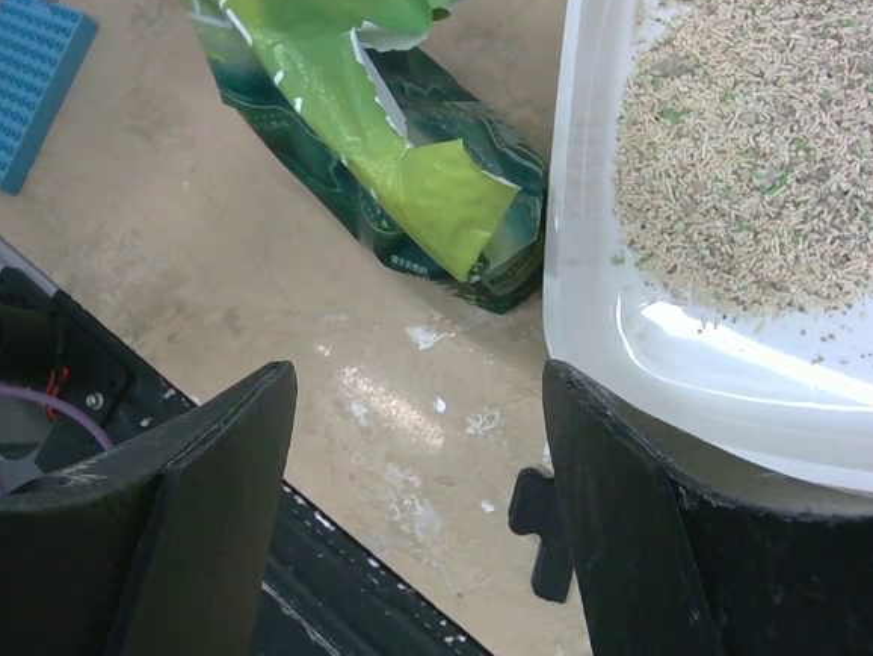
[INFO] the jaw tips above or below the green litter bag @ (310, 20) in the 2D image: Below.
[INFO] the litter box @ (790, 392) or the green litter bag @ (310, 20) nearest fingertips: The green litter bag.
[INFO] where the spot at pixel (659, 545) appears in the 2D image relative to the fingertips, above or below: Below.
